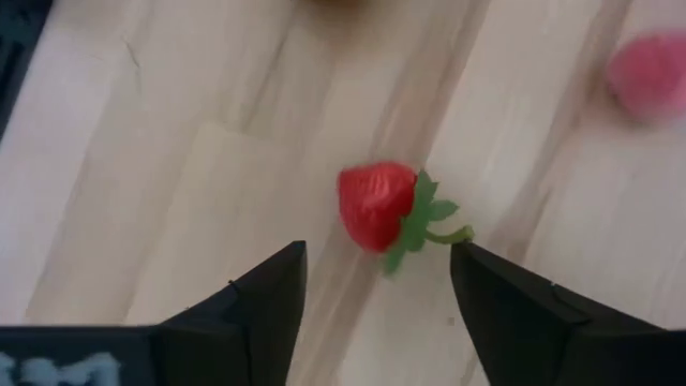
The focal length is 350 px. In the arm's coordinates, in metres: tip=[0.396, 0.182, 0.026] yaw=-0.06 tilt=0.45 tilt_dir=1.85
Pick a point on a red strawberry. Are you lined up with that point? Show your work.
Red strawberry: at (377, 206)
Where the gripper would land: (379, 251)
Error right in the image ≈ 0.000 m
Error up in the image ≈ 0.015 m
Image right, in the arm's axes = (cos(yaw), sin(yaw)) = (cos(-0.06), sin(-0.06)) = (0.998, -0.060)
Image up, in the arm's axes = (-sin(yaw), cos(yaw)) = (0.060, 0.998)
Move = error right × image right + error up × image up = 0.000 × (0.998, -0.060) + 0.015 × (0.060, 0.998) = (0.001, 0.015) m
Goal = tip + move = (0.396, 0.182) + (0.001, 0.015) = (0.397, 0.197) m
Length of the move = √(0.001² + 0.015²) = 0.015 m
Lined up (within 0.02 m)? 0.015 < 0.02, so yes
